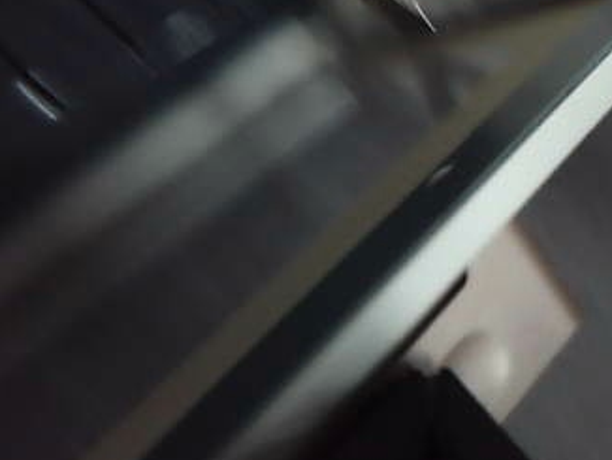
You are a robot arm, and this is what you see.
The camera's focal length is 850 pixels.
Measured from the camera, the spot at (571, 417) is 29.3 cm away.
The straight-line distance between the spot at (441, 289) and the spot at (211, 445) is 3.2 cm.
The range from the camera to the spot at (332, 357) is 9.8 cm.
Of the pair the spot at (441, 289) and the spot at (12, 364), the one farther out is the spot at (12, 364).
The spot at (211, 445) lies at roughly 9.3 cm from the camera.
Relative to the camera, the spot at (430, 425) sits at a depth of 10.5 cm.
